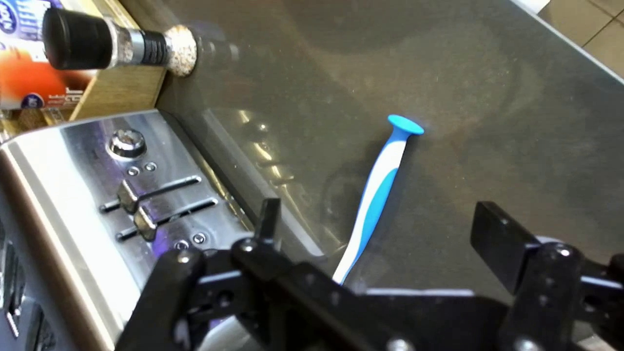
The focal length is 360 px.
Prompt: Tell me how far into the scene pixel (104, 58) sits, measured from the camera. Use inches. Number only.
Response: 14.3

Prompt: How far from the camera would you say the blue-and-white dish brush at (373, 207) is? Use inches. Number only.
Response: 12.6

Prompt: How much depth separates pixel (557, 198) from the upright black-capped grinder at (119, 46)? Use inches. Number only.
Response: 5.0

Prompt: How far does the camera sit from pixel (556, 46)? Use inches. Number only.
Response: 9.1

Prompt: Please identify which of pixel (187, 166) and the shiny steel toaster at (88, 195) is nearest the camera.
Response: shiny steel toaster at (88, 195)

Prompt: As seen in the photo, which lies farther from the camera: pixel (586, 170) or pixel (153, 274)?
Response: pixel (586, 170)

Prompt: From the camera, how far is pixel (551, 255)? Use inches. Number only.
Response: 4.4

